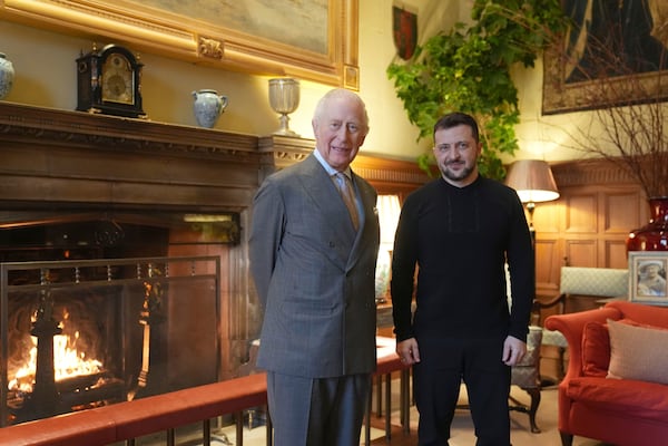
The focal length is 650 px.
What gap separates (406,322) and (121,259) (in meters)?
1.65

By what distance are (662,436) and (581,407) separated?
14.8 inches

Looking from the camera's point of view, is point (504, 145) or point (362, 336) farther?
point (504, 145)

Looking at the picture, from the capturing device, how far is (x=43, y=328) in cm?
289

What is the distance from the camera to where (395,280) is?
2049 millimetres

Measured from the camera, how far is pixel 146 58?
10.6 ft

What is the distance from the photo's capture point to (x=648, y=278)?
3576mm

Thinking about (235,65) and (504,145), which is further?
(504,145)

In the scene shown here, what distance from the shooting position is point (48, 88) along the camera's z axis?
2889mm

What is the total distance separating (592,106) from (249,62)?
8.95ft

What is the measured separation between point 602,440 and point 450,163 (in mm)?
1866

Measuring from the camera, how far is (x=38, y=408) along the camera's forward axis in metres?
2.87

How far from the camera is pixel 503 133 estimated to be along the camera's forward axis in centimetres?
508

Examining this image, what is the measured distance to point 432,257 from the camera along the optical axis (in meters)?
2.00

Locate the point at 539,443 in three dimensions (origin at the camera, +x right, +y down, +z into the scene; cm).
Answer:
(109, 116, 343)

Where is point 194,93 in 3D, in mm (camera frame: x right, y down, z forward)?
(-725, -673, 3365)

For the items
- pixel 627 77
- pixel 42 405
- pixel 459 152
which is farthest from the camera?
pixel 627 77

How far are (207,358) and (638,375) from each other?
2.16m

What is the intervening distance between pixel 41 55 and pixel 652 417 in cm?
313

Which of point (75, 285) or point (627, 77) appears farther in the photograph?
point (627, 77)

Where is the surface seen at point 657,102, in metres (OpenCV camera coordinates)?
(2.08, -0.78, 4.16)

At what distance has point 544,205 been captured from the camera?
5312 millimetres

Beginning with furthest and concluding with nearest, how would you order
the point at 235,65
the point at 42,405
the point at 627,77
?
the point at 627,77
the point at 235,65
the point at 42,405
